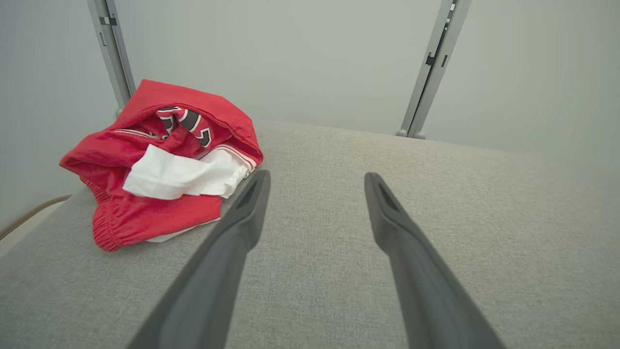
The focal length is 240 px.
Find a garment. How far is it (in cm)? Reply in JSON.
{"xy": [149, 149], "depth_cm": 22.3}
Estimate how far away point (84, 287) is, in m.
0.192
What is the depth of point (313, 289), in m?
0.209
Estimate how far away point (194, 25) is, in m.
0.706
